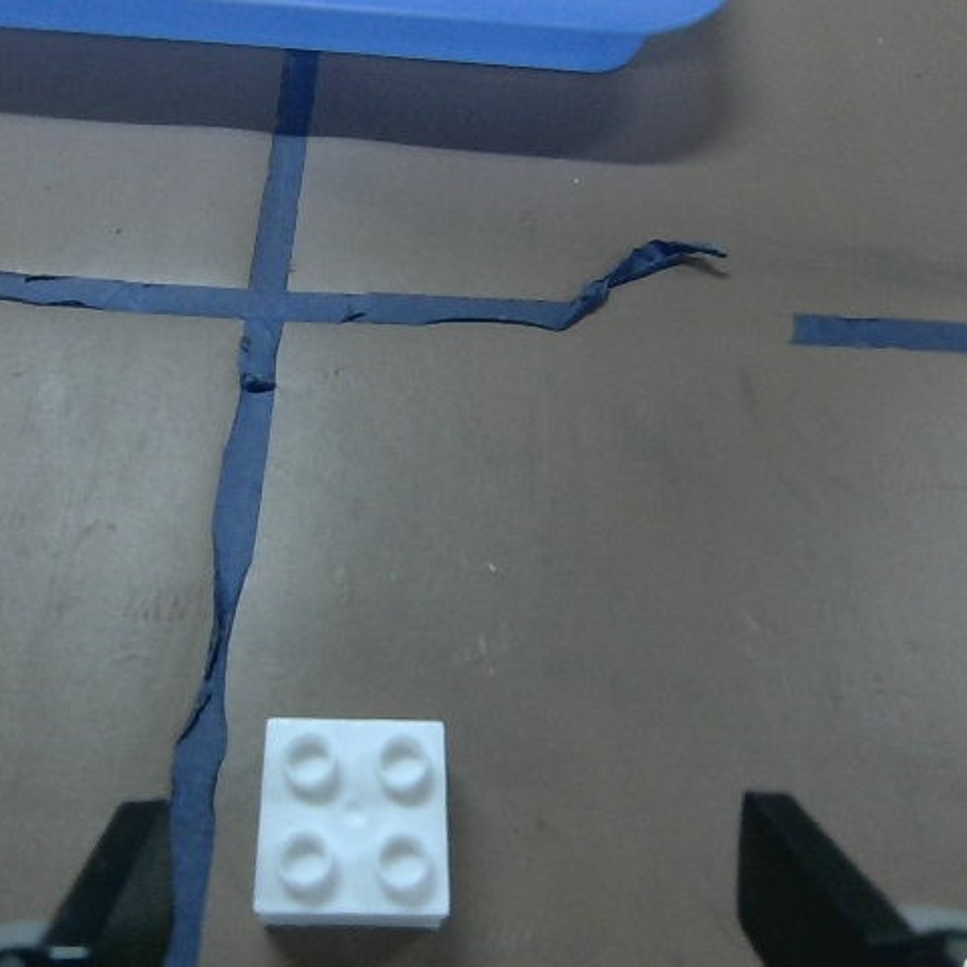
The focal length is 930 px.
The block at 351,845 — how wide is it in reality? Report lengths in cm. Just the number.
3.1
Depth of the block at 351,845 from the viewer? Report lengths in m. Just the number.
0.153
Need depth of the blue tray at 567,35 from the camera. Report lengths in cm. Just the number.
26.2
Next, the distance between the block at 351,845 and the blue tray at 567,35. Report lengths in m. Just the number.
0.222
